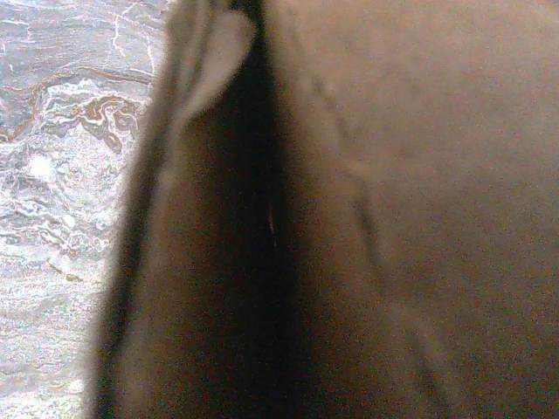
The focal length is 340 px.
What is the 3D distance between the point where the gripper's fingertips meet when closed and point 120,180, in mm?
246

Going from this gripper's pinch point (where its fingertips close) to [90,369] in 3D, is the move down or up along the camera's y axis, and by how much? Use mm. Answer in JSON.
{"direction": "down", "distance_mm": 90}

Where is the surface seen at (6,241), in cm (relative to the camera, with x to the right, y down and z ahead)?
(-20.9, 2.4, 25.6)

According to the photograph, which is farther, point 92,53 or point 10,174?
point 92,53

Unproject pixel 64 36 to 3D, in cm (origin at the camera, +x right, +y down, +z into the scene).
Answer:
(-18.4, -14.6, 28.4)

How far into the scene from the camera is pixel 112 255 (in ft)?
0.913

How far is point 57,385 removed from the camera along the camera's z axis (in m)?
0.256

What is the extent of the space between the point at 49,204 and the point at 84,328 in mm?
101

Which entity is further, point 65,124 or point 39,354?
point 65,124

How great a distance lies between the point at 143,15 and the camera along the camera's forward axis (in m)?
0.307

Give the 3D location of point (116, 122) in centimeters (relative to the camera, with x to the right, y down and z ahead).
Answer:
(-14.2, -7.5, 29.0)

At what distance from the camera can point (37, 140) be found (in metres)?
0.269

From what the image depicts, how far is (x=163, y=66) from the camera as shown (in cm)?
30.9

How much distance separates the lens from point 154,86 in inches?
11.96

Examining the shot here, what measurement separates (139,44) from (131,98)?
0.051 m

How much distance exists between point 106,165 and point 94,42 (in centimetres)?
10.8

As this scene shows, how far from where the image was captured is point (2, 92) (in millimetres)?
265

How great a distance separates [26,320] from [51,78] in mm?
193

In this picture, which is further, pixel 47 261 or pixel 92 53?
pixel 92 53

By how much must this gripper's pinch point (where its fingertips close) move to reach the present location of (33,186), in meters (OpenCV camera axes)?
(-0.197, -0.054, 0.172)

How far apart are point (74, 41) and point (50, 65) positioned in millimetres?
29

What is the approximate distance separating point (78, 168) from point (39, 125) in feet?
0.146

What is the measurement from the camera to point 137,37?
30.3 centimetres

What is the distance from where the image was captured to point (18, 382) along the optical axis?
249mm
